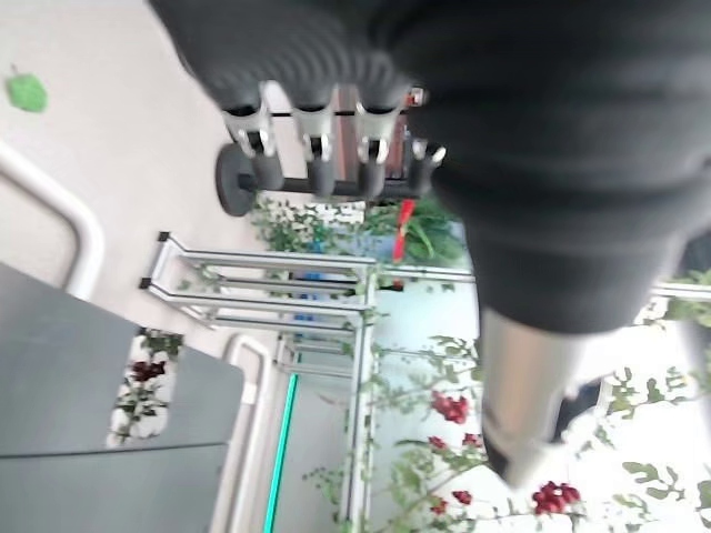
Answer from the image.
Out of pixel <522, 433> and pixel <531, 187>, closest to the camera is pixel <531, 187>.
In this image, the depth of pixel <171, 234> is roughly 1.143 metres.
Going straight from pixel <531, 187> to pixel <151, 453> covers 0.556 metres.
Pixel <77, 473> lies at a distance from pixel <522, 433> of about 0.437 metres.
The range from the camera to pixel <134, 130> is 1.007 metres.
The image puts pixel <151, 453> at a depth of 0.464 metres.
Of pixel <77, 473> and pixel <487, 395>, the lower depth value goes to pixel <487, 395>.
